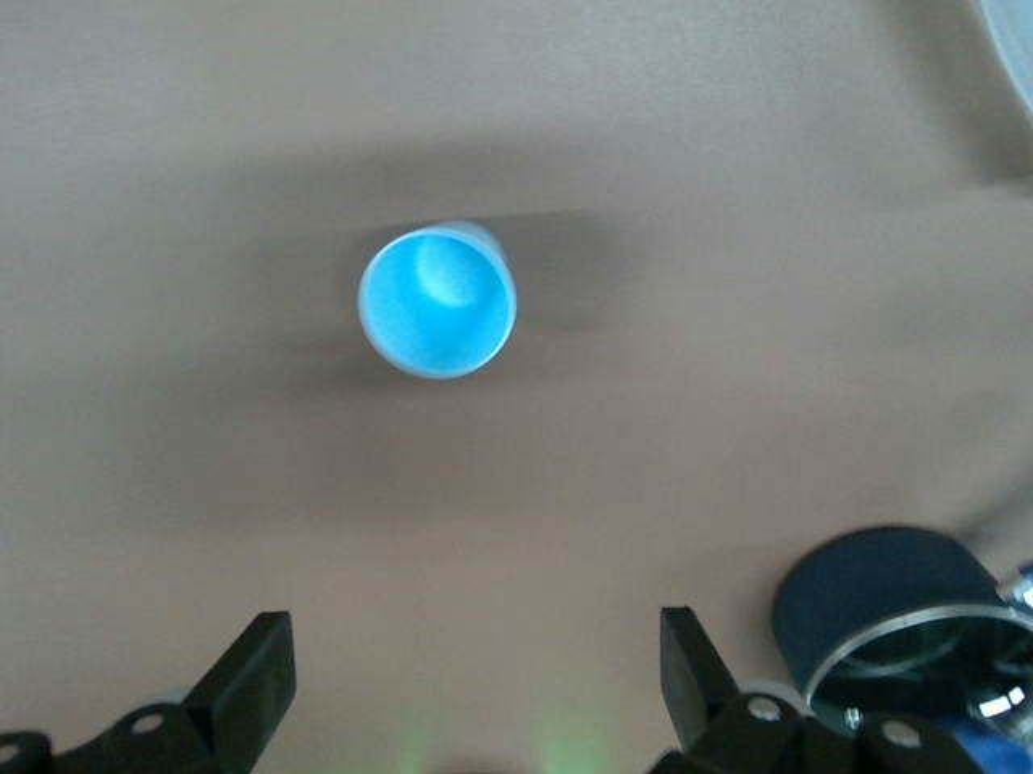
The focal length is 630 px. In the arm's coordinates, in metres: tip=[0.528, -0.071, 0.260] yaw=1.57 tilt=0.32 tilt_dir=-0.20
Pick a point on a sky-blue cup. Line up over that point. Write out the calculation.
Sky-blue cup: at (436, 291)
Spot straight below the gripper: (525, 316)
Gap right in the picture ≈ -0.056 m
Gap up in the picture ≈ 0.016 m
Picture right, in the arm's axes = (cos(yaw), sin(yaw)) = (cos(1.57), sin(1.57)) = (0.001, 1.000)
Picture up, in the arm's axes = (-sin(yaw), cos(yaw)) = (-1.000, 0.001)
Move = gap right × picture right + gap up × picture up = -0.056 × (0.001, 1.000) + 0.016 × (-1.000, 0.001) = (-0.016, -0.056) m
Target = tip + move = (0.528, -0.071) + (-0.016, -0.056) = (0.512, -0.127) m
Length of the move = √((-0.016)² + (-0.056)²) = 0.058 m
Lined up before the move (within 0.02 m)? 0.058 ≥ 0.02, so no
